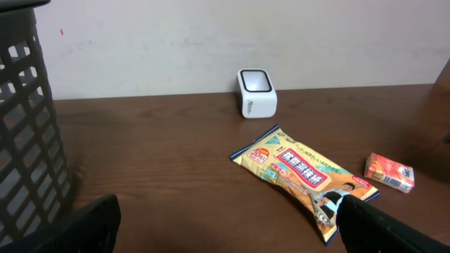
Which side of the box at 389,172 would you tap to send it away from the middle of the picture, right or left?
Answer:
left
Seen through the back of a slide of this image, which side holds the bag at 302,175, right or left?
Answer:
left
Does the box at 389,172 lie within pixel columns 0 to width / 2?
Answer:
no
